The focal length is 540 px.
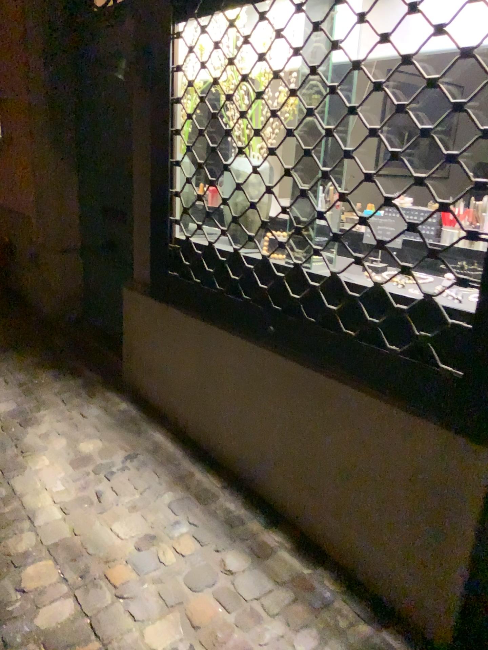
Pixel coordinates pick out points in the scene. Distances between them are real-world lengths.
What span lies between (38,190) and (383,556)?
305cm

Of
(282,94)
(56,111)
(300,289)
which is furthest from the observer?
(56,111)

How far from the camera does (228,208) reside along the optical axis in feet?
6.83

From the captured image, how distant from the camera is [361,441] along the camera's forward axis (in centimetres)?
168

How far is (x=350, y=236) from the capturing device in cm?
162

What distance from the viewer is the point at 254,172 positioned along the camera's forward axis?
80.3 inches

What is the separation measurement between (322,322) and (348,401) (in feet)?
0.88

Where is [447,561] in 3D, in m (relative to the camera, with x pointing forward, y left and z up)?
(1.49, -0.56, -0.67)

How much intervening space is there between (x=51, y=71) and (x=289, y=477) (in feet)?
9.07

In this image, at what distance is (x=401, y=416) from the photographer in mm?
1555

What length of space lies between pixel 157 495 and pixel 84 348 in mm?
1441

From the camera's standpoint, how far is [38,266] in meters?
3.74

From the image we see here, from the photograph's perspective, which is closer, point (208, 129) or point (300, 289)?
point (300, 289)

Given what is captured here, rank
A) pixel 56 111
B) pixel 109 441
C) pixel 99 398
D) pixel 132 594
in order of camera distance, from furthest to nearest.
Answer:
pixel 56 111
pixel 99 398
pixel 109 441
pixel 132 594

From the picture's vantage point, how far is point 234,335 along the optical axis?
6.97 ft

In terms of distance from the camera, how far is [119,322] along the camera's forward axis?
3270 millimetres

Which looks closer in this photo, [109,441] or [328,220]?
[328,220]

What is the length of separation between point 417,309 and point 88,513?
1339 millimetres

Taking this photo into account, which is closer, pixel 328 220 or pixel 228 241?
pixel 328 220

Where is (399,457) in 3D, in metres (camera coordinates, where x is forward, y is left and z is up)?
(1.57, -0.45, -0.41)

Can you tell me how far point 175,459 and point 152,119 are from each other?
1.51m

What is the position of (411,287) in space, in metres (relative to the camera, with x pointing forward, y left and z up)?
(1.52, -0.47, 0.09)

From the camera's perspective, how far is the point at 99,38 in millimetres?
3090
